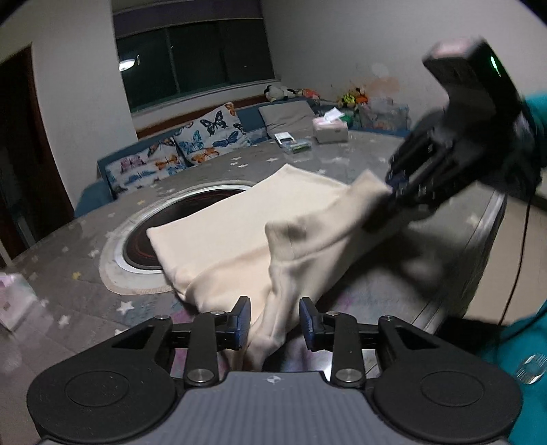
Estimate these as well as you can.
Q: Any idea how far the pink tissue pack at (330, 131) is from the grey star-patterned table at (68, 274)? No need to be exact.
A: roughly 27 inches
Q: Please tell me whether the round black insert at (143, 246) or the spot at (298, 276) is farther from the camera.
A: the round black insert at (143, 246)
Q: In this picture, how far from the camera is the pink tissue pack at (330, 131)? No need to be exact.
A: roughly 25 inches
Q: What distance is there between the spot at (394, 303) and the round black insert at (143, 246)? No need to be exact.
A: roughly 14 inches
Q: Check whether the distance from the camera to the cream fleece garment at (239, 219) is below 7 inches.
A: no
Q: Give the depth of the spot at (177, 288) relative to the camera. No need to be exact.
A: roughly 9 inches
Q: Can you tell me which is farther away, the grey star-patterned table at (68, 274) or the spot at (394, 303)?
A: the grey star-patterned table at (68, 274)
Q: Report the point-to-point distance between the spot at (227, 128) and the cream fleece garment at (239, 219). No need to be exact.
A: roughly 79 inches
